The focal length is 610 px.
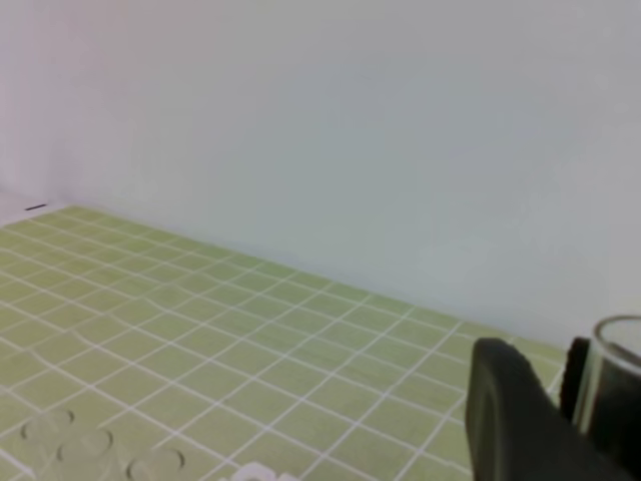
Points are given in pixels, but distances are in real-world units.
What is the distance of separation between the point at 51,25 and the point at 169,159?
0.26 m

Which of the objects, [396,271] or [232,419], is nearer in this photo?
[232,419]

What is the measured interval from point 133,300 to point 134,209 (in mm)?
262

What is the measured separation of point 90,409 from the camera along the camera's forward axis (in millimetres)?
446

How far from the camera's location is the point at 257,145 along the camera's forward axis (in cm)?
67.6

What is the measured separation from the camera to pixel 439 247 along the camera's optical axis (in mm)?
579

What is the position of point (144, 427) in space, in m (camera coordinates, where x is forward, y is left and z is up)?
(0.427, 0.115, -0.118)

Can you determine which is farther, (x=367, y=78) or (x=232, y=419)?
(x=367, y=78)

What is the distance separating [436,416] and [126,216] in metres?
0.57

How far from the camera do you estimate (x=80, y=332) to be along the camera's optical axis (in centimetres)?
55.3

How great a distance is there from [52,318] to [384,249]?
32.7 cm

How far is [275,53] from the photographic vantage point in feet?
2.03

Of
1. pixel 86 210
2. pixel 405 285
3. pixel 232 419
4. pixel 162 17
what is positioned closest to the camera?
pixel 232 419

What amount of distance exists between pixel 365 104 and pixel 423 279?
0.582 feet

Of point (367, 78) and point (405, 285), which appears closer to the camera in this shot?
point (367, 78)

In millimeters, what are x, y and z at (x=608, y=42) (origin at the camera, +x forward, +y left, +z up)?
(434, -211, 152)

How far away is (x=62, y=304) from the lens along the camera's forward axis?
0.61 metres

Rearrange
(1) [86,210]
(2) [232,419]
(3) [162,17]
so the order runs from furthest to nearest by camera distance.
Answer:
(1) [86,210], (3) [162,17], (2) [232,419]

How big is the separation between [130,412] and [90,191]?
53.3 cm

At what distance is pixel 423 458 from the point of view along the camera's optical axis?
39.8 centimetres

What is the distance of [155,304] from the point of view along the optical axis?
1.994ft

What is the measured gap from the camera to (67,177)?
919mm

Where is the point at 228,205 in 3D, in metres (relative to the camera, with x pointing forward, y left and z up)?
(0.732, 0.097, 0.062)
